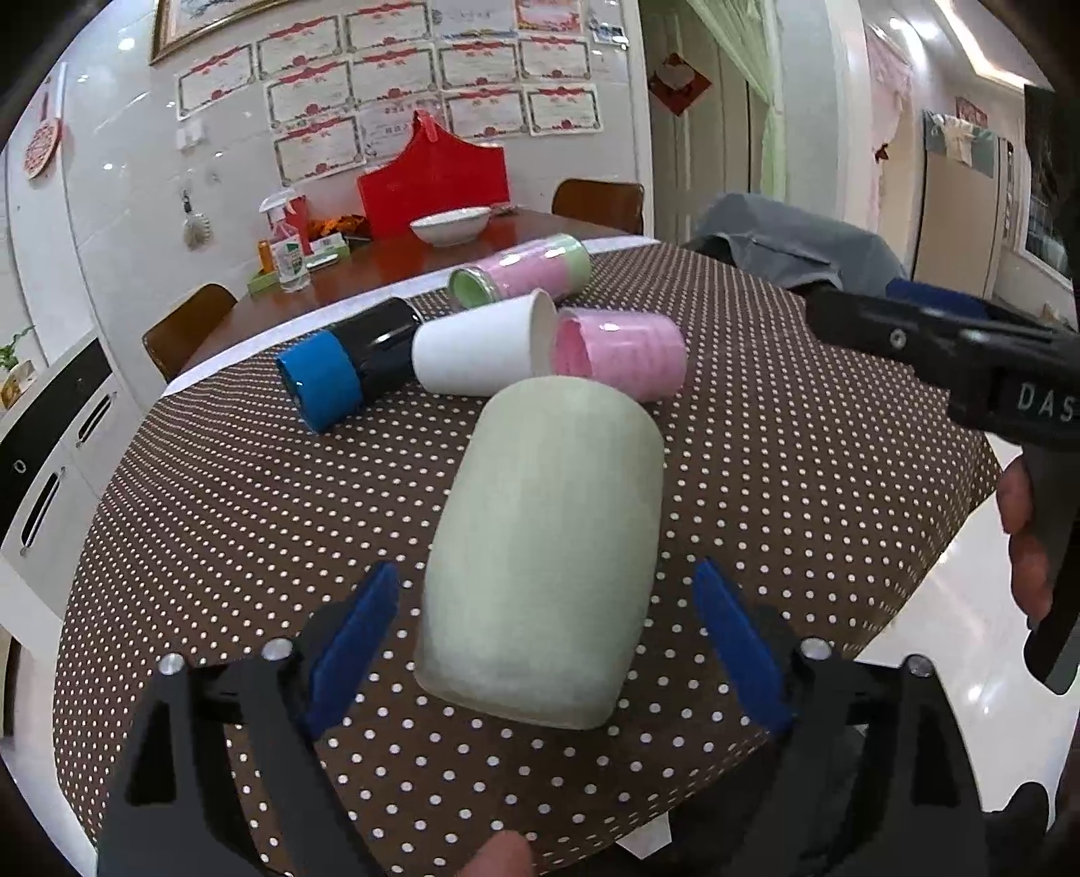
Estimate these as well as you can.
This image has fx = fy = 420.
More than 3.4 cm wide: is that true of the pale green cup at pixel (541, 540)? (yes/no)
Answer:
yes
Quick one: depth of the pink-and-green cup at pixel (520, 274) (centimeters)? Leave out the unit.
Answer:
34.2
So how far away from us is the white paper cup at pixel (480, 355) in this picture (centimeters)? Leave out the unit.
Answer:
24.6
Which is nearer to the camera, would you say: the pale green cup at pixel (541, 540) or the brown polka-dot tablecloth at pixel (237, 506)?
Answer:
pale green cup
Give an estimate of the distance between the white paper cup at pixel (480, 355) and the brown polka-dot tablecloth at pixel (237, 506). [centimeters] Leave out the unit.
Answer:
19.9
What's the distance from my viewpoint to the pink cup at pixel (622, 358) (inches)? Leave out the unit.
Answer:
8.9
